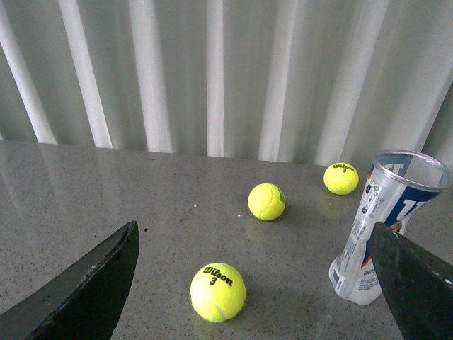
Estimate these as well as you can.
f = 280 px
[request] Give the end-effector-frame move to the ball at [218, 292], all three parts. (Unit: cm) Count right and down and forward as positive.
[reply] (-1.8, 21.1, 13.6)
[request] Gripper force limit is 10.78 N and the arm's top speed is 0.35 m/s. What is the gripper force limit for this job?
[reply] 10.78 N
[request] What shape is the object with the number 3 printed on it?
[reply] It is round, like a sphere.
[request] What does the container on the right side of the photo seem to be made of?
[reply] It seems to be made of clear plastic with a printed label.
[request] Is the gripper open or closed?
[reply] Open
